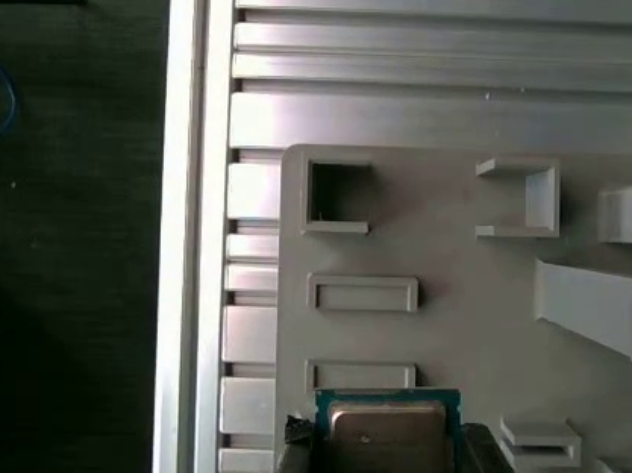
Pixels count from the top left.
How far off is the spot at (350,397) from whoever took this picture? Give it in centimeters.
15.1 centimeters
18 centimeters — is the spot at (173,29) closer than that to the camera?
No
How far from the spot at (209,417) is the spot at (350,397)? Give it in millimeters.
212 millimeters
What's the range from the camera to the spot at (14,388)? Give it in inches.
48.3 inches
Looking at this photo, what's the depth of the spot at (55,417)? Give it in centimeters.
122.6 centimeters
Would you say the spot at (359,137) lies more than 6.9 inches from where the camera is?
Yes
